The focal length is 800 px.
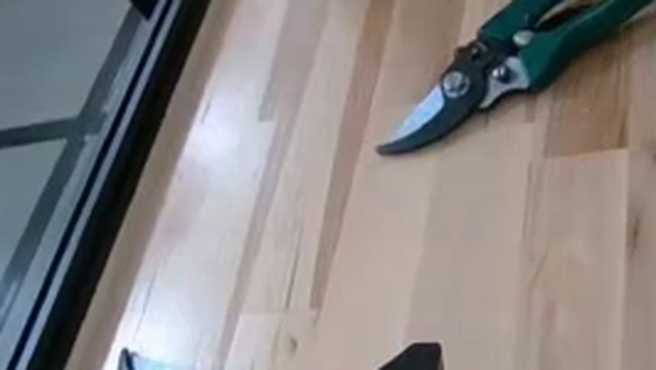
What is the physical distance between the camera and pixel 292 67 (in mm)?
469

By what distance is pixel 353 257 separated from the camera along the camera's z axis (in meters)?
0.365

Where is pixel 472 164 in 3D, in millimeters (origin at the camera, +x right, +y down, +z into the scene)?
(66, -10, 362)

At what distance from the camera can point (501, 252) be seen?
326mm

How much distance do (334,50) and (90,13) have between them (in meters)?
2.305

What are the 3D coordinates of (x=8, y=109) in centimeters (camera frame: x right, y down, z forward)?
(-86.6, -20.0, 249.9)

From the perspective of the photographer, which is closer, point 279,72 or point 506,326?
point 506,326

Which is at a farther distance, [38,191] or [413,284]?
[38,191]

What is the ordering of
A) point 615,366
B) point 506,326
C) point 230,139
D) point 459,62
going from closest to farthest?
point 615,366 < point 506,326 < point 459,62 < point 230,139

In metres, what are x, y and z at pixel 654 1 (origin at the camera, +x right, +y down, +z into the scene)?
(0.150, -0.086, 0.354)

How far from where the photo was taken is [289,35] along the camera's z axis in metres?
0.489

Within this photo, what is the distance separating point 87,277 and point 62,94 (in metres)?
2.064

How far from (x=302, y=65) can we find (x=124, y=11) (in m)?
2.170

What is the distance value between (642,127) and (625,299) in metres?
0.083

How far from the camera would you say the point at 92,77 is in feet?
7.819

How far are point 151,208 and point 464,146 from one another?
0.180 metres

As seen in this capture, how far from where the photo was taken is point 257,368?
356mm

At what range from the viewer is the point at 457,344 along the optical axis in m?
0.311

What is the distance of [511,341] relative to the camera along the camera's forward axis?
0.299 metres

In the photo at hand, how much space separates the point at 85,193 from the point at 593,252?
286 millimetres

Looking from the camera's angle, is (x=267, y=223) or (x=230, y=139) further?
(x=230, y=139)

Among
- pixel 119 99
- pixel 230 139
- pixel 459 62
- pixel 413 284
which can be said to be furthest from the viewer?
pixel 119 99

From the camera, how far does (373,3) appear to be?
1.538 ft
